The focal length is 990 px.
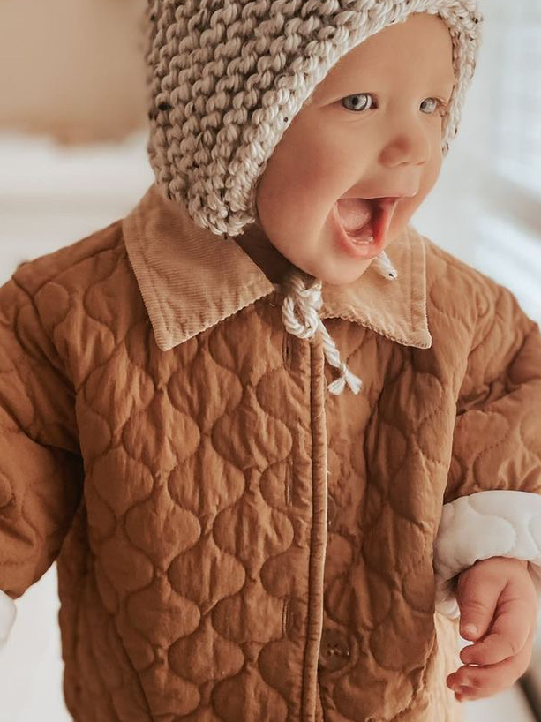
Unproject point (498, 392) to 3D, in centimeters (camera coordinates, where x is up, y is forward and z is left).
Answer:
(-2, 67, -15)

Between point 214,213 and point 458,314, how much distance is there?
0.18m

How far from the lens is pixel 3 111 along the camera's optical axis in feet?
7.44

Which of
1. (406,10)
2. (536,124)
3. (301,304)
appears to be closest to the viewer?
(406,10)

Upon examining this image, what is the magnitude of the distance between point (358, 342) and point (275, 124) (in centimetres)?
17

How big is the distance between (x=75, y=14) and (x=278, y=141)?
6.11ft

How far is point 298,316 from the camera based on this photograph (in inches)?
23.9

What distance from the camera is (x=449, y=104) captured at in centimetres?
58

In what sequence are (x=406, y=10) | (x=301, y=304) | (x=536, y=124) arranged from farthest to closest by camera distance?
(x=536, y=124), (x=301, y=304), (x=406, y=10)

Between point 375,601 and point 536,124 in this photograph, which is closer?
point 375,601

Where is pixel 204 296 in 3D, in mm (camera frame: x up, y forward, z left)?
(40, 609, 41)

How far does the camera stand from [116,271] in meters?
0.65

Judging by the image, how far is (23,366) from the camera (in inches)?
25.5

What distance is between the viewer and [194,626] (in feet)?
2.11

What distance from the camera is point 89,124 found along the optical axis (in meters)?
2.26

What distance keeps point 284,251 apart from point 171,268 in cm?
9

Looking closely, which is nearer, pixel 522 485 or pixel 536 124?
pixel 522 485

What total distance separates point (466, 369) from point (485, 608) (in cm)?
15

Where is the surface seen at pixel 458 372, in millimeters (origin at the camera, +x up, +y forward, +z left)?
(-6, 637, -119)

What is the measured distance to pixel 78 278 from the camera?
2.12 feet

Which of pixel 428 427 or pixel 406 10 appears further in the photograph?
pixel 428 427

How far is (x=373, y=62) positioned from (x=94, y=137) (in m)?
1.75

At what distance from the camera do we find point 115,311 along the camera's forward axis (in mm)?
633
